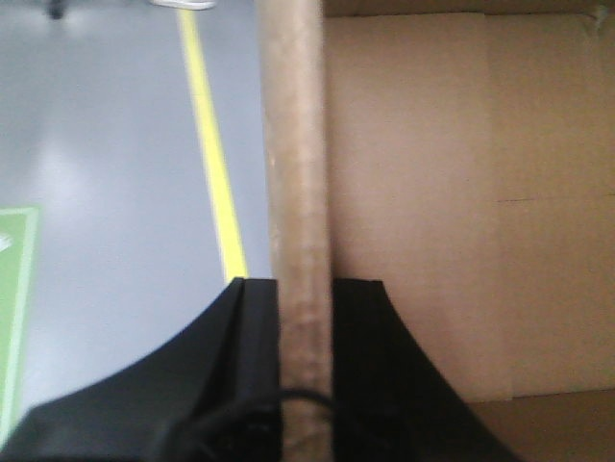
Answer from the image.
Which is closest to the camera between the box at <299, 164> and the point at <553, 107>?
box at <299, 164>

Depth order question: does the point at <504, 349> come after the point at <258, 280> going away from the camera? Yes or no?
yes

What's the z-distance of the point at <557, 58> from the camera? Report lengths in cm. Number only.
33.5

